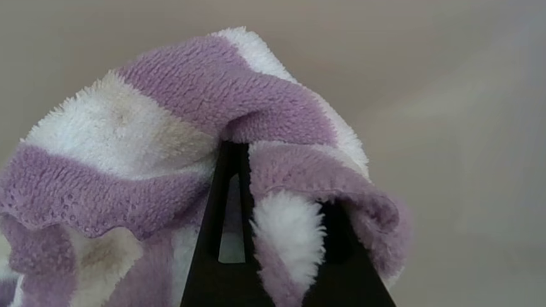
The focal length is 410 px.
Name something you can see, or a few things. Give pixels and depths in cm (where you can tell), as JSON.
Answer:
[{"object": "sink basin", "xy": [483, 115], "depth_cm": 17.9}, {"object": "towel", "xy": [174, 133]}]

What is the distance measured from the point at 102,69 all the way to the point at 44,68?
2.3cm

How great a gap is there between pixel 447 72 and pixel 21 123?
0.19m

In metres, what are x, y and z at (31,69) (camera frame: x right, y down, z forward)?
(-0.096, -0.034, 0.153)

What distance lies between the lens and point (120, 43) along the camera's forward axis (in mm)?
154

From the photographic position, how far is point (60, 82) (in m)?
0.16

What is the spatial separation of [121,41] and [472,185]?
161mm

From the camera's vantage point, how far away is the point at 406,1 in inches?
6.68

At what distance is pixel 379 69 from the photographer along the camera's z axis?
0.19m

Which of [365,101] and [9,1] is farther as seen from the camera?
[365,101]

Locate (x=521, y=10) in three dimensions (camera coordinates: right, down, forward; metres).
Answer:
(0.093, -0.054, 0.166)

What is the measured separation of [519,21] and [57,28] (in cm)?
17.4

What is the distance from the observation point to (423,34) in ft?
0.60

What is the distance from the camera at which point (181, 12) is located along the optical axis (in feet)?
0.50

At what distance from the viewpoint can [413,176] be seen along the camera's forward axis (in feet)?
0.63

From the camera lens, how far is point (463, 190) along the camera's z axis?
18.9cm
